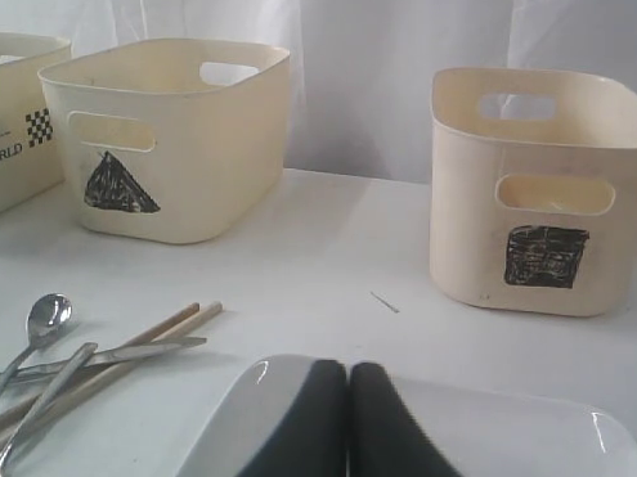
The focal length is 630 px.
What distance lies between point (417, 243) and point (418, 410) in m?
0.246

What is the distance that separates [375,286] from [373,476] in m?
0.471

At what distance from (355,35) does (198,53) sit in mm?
187

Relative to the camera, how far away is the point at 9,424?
0.397 metres

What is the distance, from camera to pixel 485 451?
37.2 centimetres

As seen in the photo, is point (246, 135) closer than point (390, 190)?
Yes

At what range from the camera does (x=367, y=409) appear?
94mm

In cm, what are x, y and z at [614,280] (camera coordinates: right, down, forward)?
(22.7, 3.3, 48.1)

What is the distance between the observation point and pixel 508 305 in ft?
1.666

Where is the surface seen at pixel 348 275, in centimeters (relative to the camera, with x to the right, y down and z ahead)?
(2.6, 3.3, 56.2)

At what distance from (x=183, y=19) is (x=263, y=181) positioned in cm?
27.1

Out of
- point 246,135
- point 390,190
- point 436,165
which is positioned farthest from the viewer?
point 390,190

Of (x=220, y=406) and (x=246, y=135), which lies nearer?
(x=220, y=406)

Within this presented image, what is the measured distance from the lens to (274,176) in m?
0.740

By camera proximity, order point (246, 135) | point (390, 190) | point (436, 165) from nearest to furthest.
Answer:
point (436, 165)
point (246, 135)
point (390, 190)

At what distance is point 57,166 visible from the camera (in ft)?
2.320

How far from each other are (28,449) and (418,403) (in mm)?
235

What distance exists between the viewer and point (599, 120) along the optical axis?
1.976ft

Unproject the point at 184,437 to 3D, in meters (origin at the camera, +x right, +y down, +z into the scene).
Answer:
(-0.080, 0.120, 0.389)

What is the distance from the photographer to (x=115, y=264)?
22.98 inches

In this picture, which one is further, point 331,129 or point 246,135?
point 331,129

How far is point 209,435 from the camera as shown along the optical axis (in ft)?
1.230
